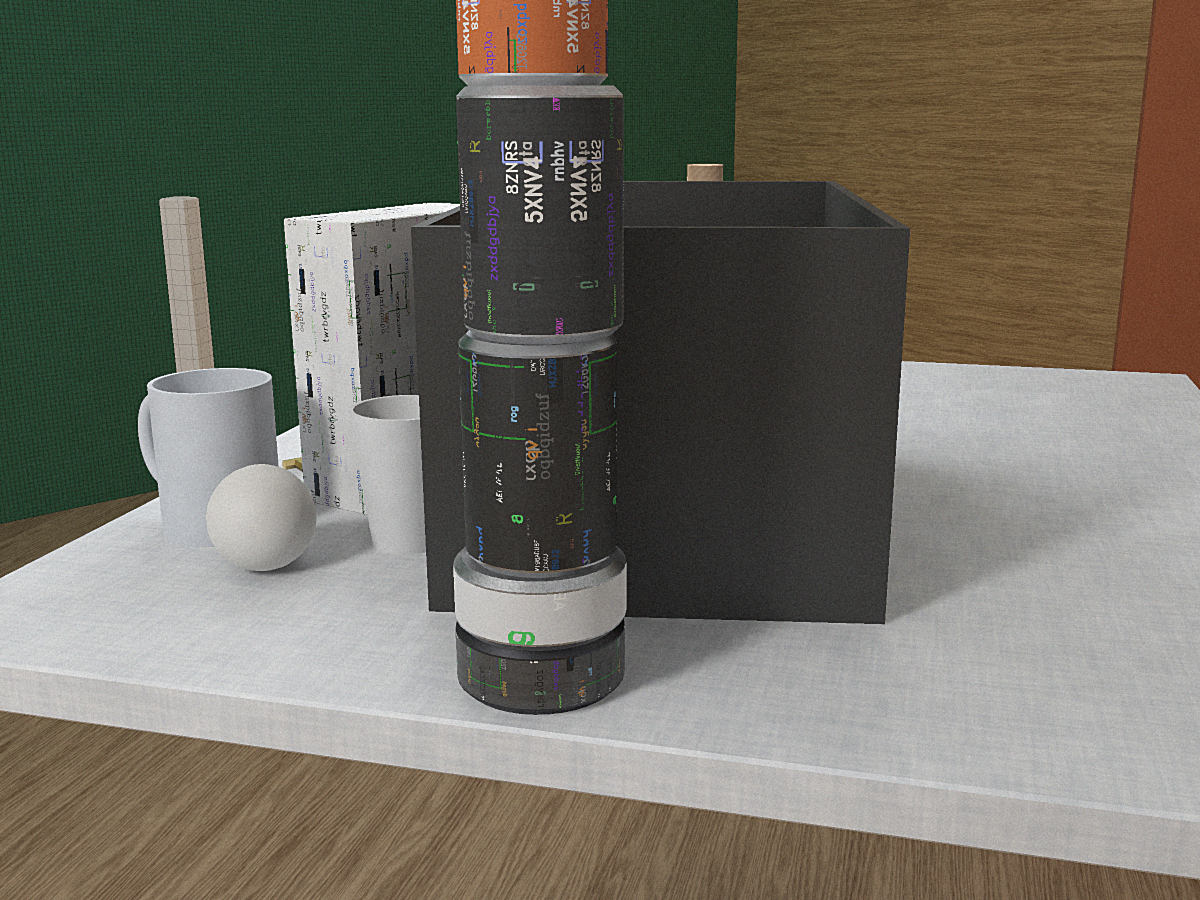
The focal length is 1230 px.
(1) Can you tell if the point at column 354, row 369 is closer to the camera than the can at column 539, row 605?
Solution: No
(2) how far between the ball at column 261, row 517 and the can at column 539, row 605
Use cm.
Solution: 24.6 centimeters
(3) Is the mug at column 203, row 440 more distant from the camera than 100 centimeters?
Solution: No
